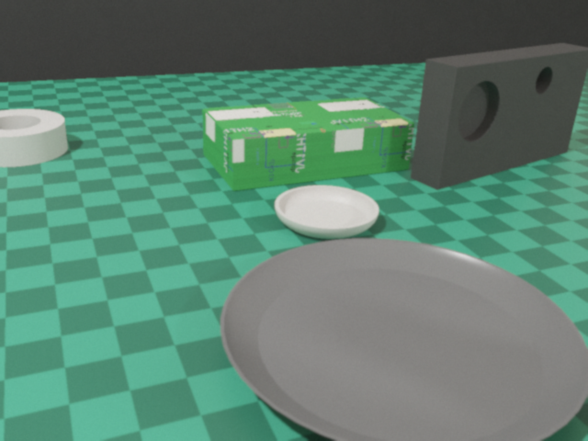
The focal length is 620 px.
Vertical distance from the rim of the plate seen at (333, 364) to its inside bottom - 0.8 cm
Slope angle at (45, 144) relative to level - 90 degrees
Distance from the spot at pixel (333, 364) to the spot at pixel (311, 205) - 13.6 cm
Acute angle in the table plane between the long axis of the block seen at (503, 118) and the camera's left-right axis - 36 degrees
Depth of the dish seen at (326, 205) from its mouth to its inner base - 0.7 cm
